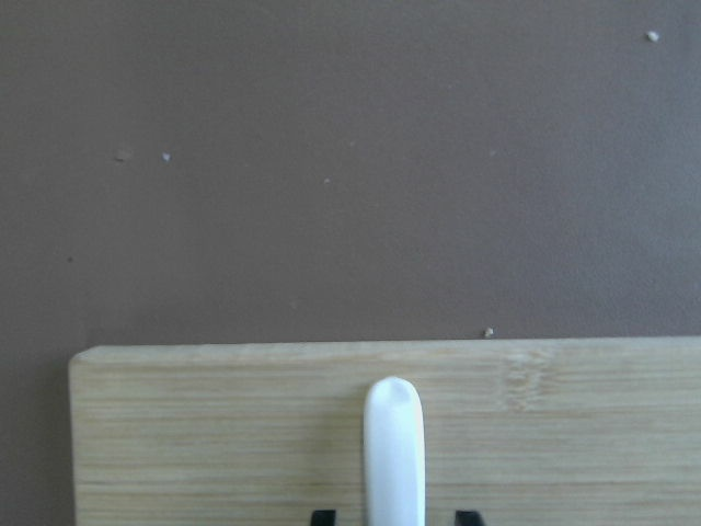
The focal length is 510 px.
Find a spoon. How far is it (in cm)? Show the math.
Location: (392, 448)
Edges: (364, 450), (424, 450)
Apparent span = 424 - 364 = 60 px
Real span ~ 1.7 cm
Depth = focal length * real span / apparent span = 510 * 1.7 / 60 = 14.4 cm
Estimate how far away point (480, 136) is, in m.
0.17
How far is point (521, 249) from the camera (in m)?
0.17
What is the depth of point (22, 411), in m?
0.18
